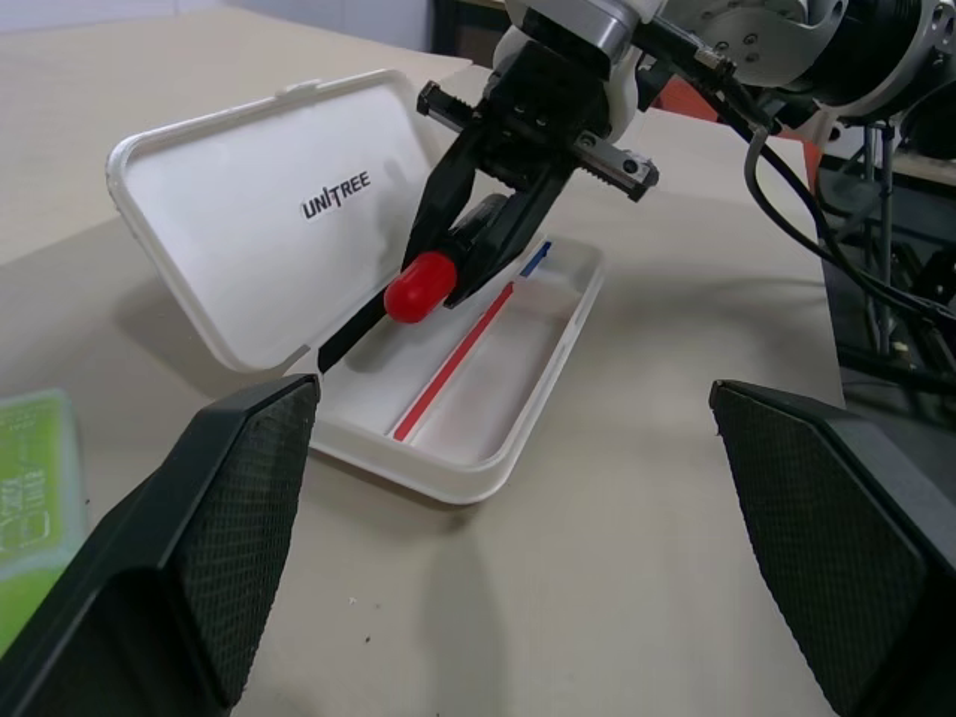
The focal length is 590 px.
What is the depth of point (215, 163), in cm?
20.4
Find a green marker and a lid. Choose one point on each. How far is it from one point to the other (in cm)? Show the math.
Green marker: at (41, 486), depth ≈ 17.4 cm
Lid: at (271, 208), depth ≈ 22.2 cm
Gap in the image plane ≈ 10.9 cm
Depth gap = 22.2 - 17.4 = 4.8 cm
Total distance = √(gap in the image plane² + depth gap²) = √(10.9² + 4.8²) = 11.9 cm
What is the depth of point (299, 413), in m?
0.094
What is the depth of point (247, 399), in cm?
8.3
